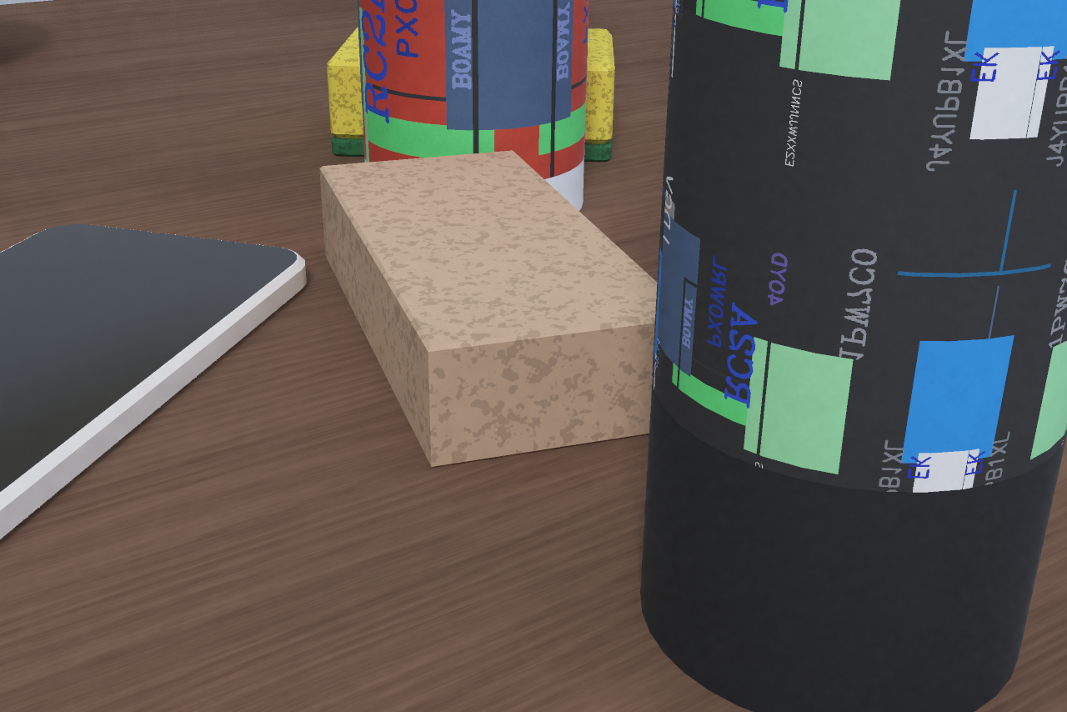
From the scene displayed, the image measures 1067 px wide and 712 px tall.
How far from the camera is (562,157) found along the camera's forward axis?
36.5 centimetres

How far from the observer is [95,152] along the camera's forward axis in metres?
0.433

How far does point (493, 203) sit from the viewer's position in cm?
30.8

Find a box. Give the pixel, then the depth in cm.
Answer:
[491,304], 25.2 cm

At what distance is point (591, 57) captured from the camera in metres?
0.424

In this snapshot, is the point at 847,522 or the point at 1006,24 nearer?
the point at 1006,24

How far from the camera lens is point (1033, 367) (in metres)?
0.159

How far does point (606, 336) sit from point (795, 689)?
86 millimetres

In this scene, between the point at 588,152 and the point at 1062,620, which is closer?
the point at 1062,620

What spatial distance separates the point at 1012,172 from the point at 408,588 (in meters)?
0.116

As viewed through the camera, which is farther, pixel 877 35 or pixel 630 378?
pixel 630 378

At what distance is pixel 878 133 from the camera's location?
144 mm

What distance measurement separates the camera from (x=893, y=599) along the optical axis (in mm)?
170

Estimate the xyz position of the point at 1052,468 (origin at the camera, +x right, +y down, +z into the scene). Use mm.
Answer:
(71, 15, 174)

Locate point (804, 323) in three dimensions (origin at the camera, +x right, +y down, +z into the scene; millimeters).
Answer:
(33, -4, 157)

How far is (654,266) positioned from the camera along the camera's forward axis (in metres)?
0.343

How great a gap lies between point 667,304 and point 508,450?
79mm
